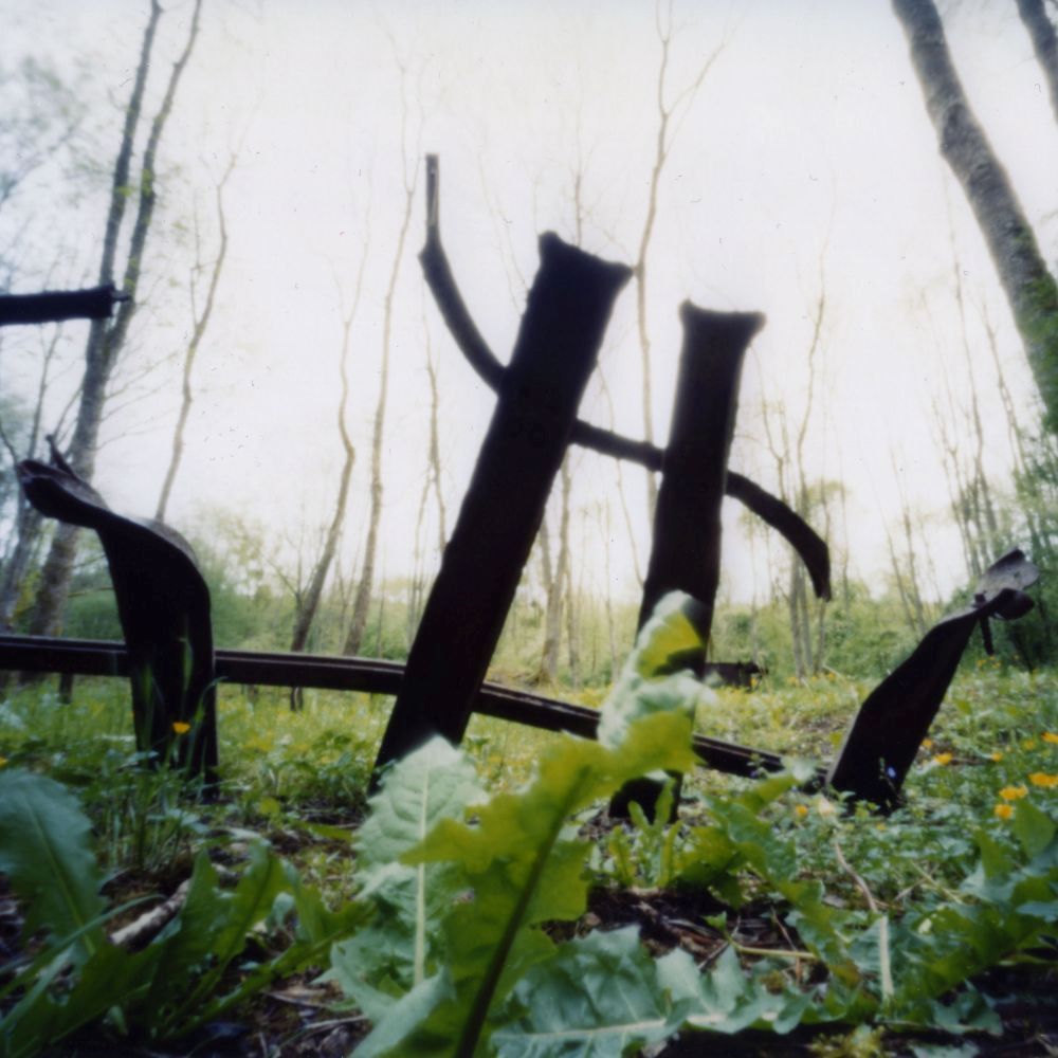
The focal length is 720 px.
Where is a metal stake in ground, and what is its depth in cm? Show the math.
Pixel: (504, 496)
Edge pixels: (394, 759), (588, 255)
Span in pixels = √((588 − 394)² + (759 − 255)²) = 540 px
Real span ≈ 92.0 cm
Distance = focal length × real span / span in pixels = 720 × 92.0 / 540 = 122.7 cm
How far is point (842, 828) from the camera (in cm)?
136.7
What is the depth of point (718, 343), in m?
1.38
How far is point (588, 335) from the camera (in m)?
1.25
